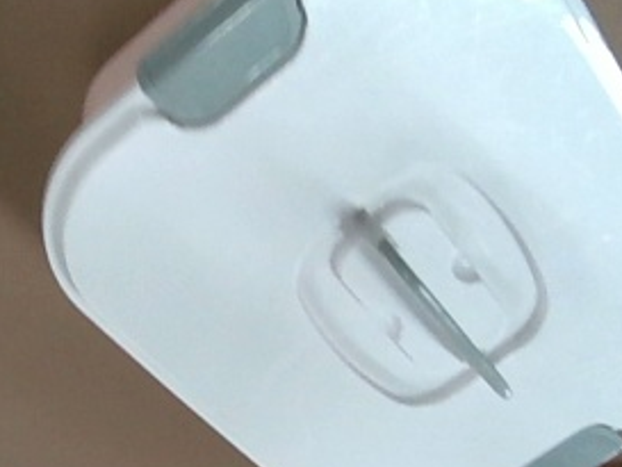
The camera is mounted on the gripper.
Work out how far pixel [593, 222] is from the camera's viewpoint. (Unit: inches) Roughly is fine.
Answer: roughly 17 in
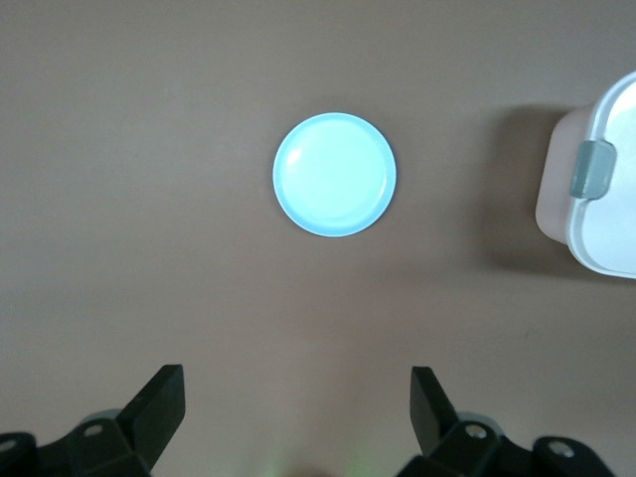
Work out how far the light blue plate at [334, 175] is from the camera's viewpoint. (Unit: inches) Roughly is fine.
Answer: roughly 23 in
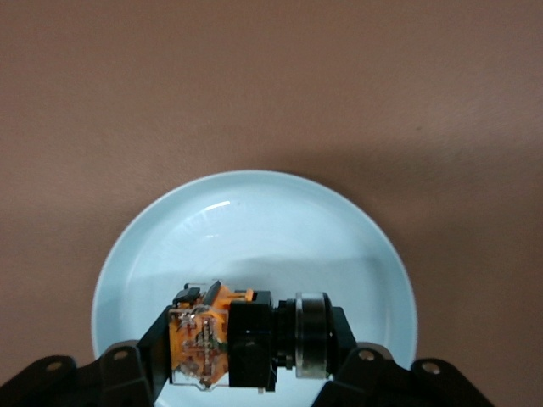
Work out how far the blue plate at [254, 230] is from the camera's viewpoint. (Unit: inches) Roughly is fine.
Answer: roughly 8 in
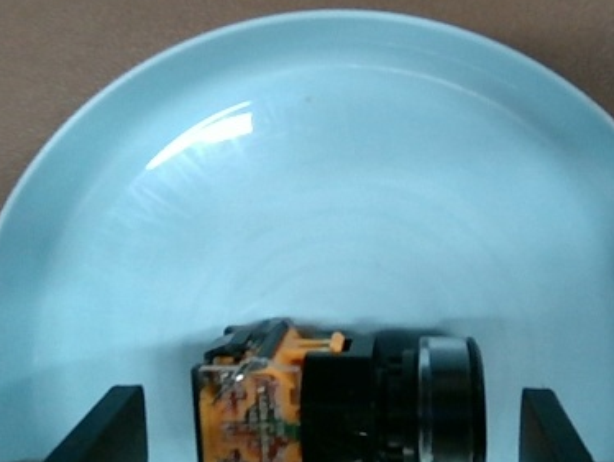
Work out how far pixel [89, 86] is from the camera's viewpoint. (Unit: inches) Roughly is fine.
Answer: roughly 7 in
